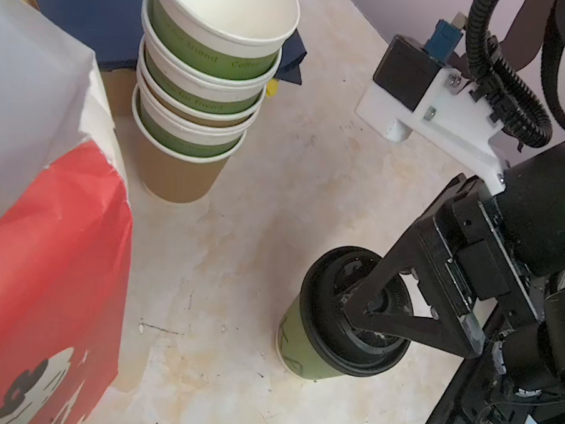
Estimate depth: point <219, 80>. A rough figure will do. 27 cm
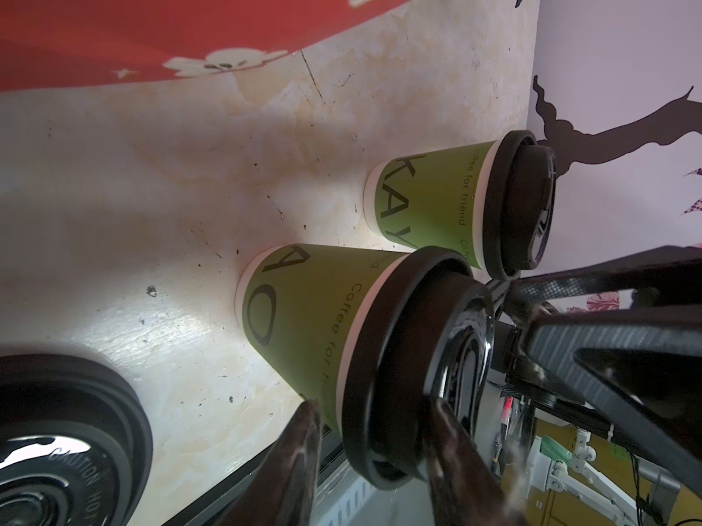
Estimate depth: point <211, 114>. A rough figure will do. 15 cm
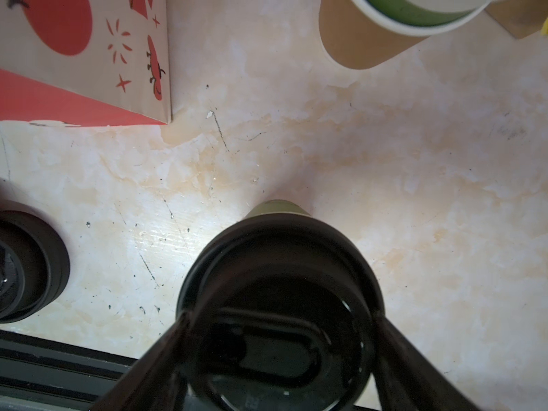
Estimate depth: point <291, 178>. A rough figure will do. 21 cm
